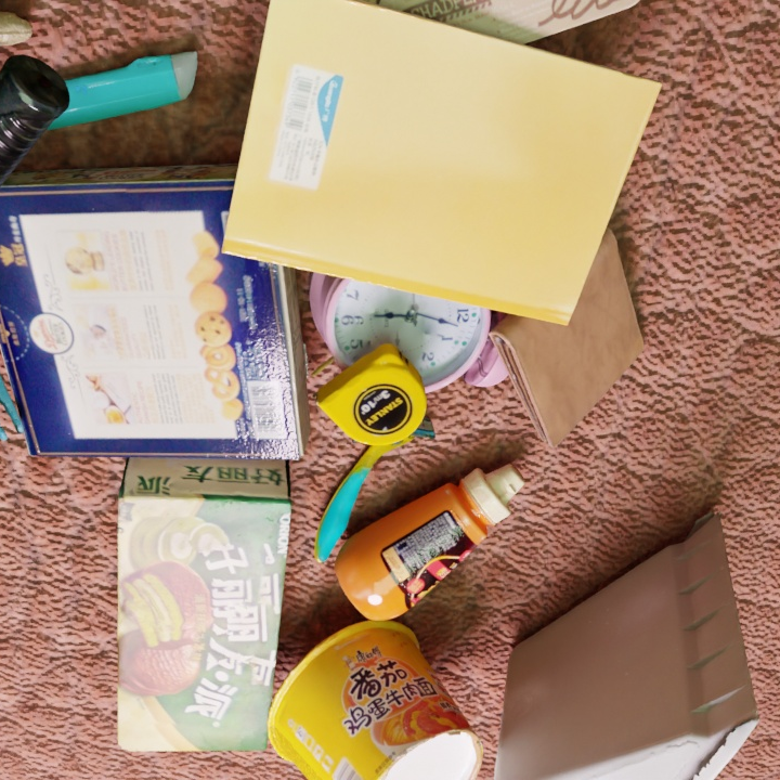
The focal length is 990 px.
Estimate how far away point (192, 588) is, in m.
0.690
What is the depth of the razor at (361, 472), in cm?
70.4
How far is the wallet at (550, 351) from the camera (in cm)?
63.1
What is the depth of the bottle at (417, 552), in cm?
71.3
